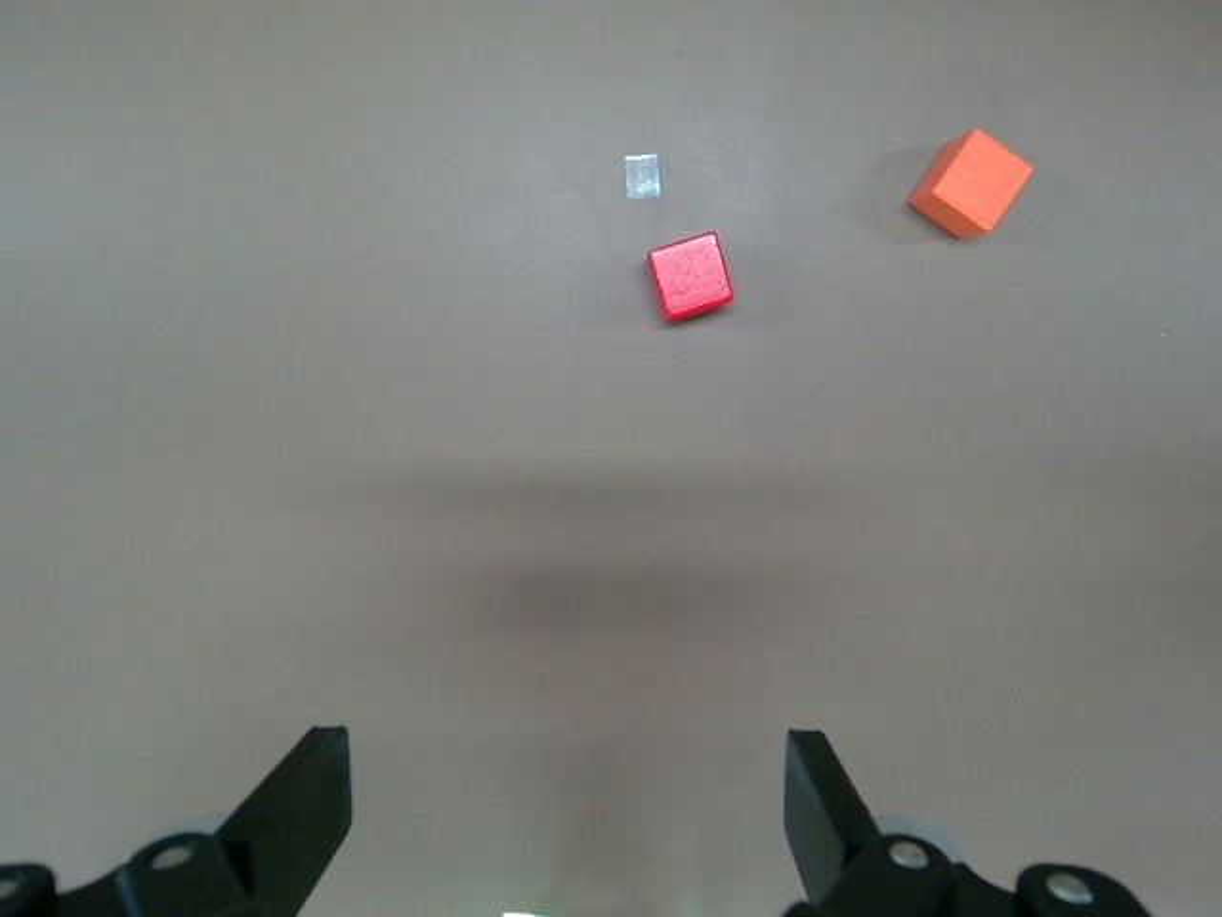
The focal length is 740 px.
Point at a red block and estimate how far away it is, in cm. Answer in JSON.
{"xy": [690, 268], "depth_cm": 51.1}
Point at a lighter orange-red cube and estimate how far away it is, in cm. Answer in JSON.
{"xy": [974, 180], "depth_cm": 49.4}
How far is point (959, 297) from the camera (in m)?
0.556
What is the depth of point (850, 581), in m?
0.602
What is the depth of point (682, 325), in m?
0.563
